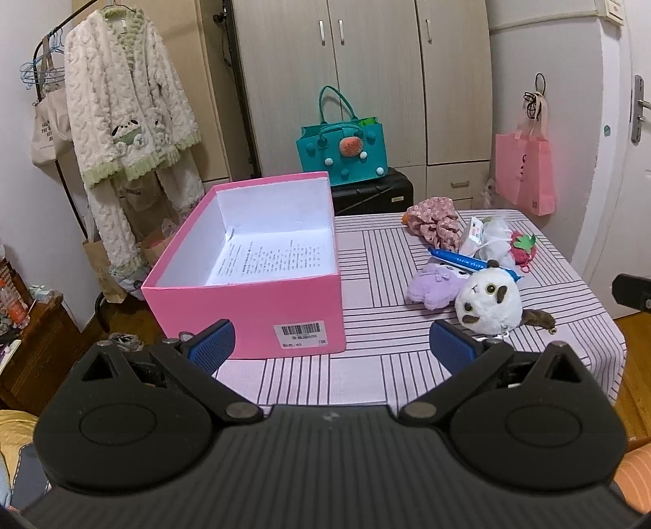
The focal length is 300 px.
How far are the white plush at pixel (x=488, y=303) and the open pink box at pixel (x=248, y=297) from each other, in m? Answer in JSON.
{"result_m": 0.236}
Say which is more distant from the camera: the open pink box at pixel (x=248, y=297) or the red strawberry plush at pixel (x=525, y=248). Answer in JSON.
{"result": "red strawberry plush"}
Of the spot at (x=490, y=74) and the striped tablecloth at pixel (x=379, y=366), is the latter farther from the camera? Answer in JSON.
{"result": false}
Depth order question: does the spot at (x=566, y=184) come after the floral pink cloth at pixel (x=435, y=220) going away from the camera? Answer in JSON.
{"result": true}
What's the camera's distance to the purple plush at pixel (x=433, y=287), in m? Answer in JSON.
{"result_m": 0.328}
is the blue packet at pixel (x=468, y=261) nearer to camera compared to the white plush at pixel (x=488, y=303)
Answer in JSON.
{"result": false}
